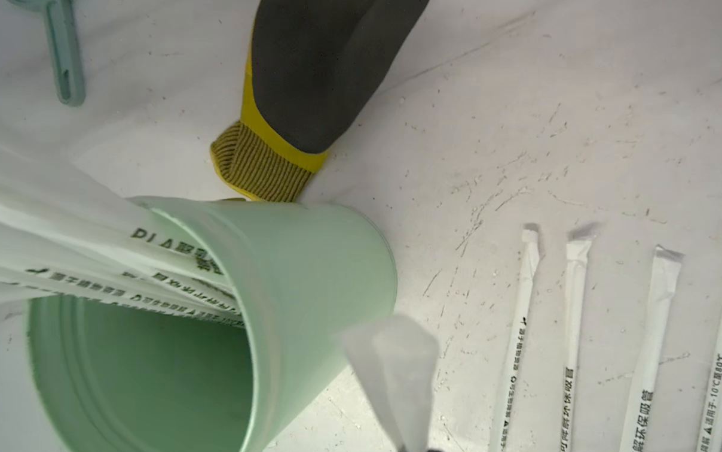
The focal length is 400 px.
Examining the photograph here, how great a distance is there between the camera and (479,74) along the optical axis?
0.838 feet

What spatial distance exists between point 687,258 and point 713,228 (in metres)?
0.021

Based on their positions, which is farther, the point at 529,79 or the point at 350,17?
the point at 350,17

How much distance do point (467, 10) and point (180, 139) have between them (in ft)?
0.769

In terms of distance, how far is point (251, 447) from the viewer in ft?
0.472

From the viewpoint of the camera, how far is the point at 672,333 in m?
0.217

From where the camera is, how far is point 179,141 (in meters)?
0.344

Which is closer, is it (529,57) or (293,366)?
(293,366)

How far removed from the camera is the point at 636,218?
223 millimetres

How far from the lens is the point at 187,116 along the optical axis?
1.114 ft

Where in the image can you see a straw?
[394,382]

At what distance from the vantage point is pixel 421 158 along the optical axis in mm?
271

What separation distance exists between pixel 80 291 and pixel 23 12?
357 mm

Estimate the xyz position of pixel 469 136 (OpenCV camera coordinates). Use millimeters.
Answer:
(72, -54, 259)

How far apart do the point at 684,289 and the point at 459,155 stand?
0.156 meters

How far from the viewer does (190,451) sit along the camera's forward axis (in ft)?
0.588

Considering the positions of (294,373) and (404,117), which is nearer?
(294,373)

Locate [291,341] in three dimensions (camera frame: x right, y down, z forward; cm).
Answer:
(-2.5, 4.1, 15.5)
